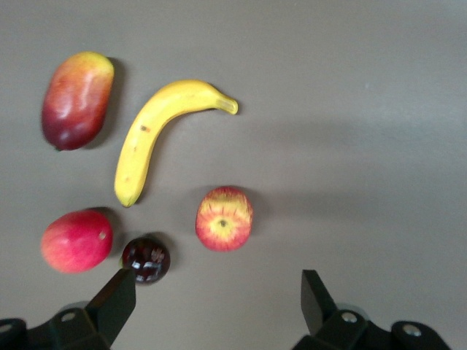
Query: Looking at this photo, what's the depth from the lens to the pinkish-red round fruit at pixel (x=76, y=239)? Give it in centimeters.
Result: ~32.5 cm
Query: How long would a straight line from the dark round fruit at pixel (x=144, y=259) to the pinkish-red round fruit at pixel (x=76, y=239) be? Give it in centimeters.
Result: ~8.0 cm
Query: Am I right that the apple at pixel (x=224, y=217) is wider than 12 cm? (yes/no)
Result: no
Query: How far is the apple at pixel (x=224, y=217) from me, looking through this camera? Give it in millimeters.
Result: ~312 mm
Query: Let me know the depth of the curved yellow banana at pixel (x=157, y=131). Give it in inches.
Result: ~12.9 in
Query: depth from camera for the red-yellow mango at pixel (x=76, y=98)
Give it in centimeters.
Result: ~30.6 cm
